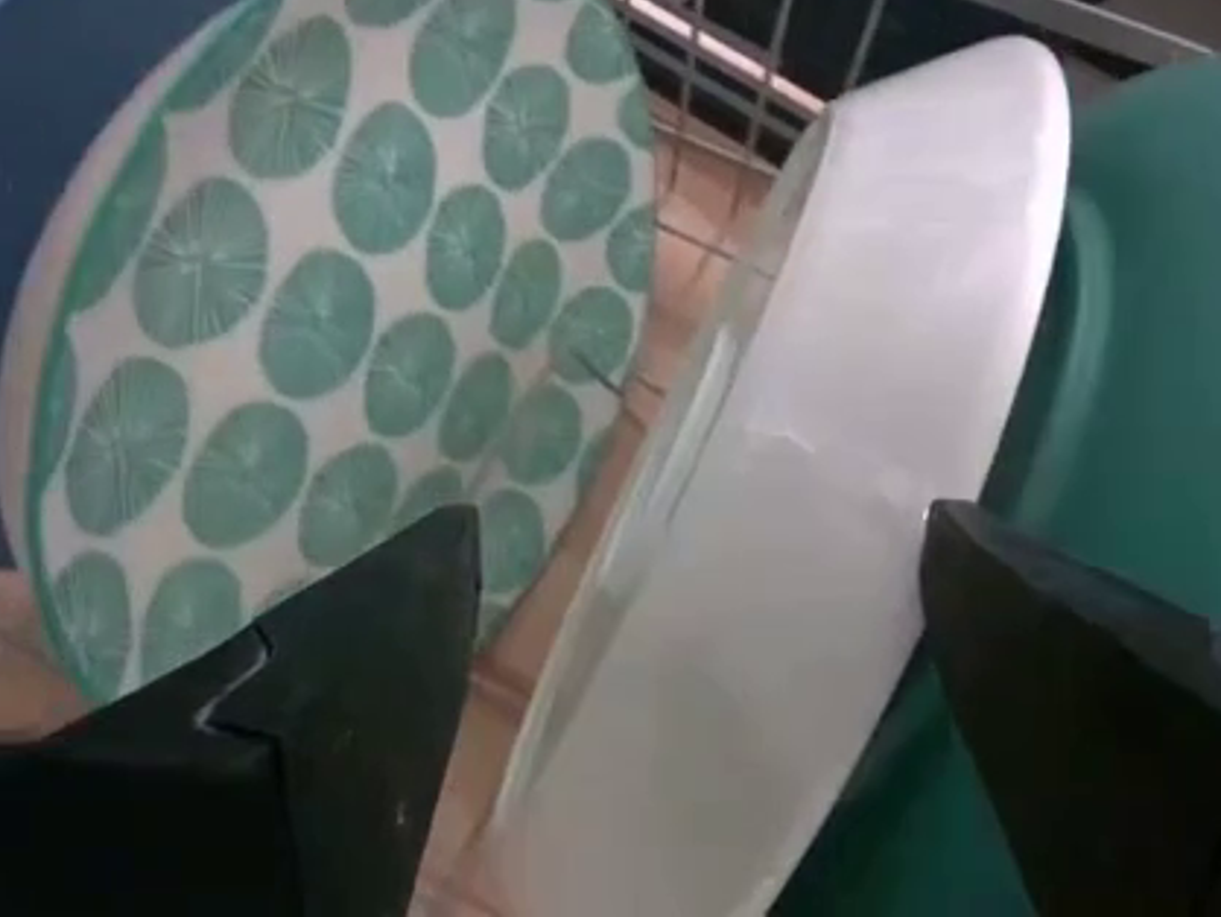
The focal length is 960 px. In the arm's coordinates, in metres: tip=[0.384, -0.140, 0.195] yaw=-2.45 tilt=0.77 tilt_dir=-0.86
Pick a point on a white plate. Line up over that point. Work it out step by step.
White plate: pixel (801, 497)
Where the gripper would land: (734, 566)
Error right in the picture ~ 0.008 m
Error up in the picture ~ 0.008 m
Picture right, in the arm's axes = (cos(yaw), sin(yaw)) = (cos(-2.45), sin(-2.45)) = (-0.770, -0.638)
Picture up, in the arm's axes = (-sin(yaw), cos(yaw)) = (0.638, -0.770)
Move = error right * picture right + error up * picture up = 0.008 * (-0.770, -0.638) + 0.008 * (0.638, -0.770) = (-0.001, -0.011) m
Goal = tip + move = (0.384, -0.140) + (-0.001, -0.011) = (0.383, -0.151) m
Distance to move = sqrt((-0.001)**2 + (-0.011)**2) = 0.011 m
Lined up already (within 0.02 m)? 0.011 < 0.02, so yes
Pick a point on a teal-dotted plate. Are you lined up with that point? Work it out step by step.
Teal-dotted plate: pixel (343, 305)
Where the gripper would land: (734, 566)
Error right in the picture ~ -0.079 m
Error up in the picture ~ 0.073 m
Picture right, in the arm's axes = (cos(yaw), sin(yaw)) = (cos(-2.45), sin(-2.45)) = (-0.770, -0.638)
Picture up, in the arm's axes = (-sin(yaw), cos(yaw)) = (0.638, -0.770)
Move = error right * picture right + error up * picture up = -0.079 * (-0.770, -0.638) + 0.073 * (0.638, -0.770) = (0.107, -0.006) m
Goal = tip + move = (0.384, -0.140) + (0.107, -0.006) = (0.491, -0.146) m
Distance to move = sqrt(0.107**2 + (-0.006)**2) = 0.107 m
Lined up (within 0.02 m)? 0.107 >= 0.02, so no
